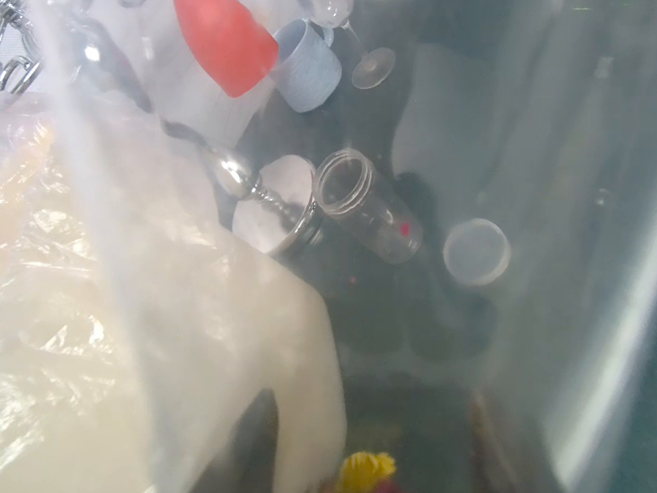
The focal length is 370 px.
Input: Quick one: depth of pixel <50, 150>? In cm, please.
Output: 19.0
Input: Tell me which of pixel <641, 426> and pixel <467, 401> sits nearer to the lens.
Output: pixel <641, 426>
Input: distance camera pixel <46, 129>
In cm, please.
Output: 22.0
Input: Does the camera see pixel <192, 416> from a shorter distance than pixel <379, 474>? Answer yes or no.
Output: No
Input: depth of pixel <99, 233>
In cm, please.
Output: 16.5
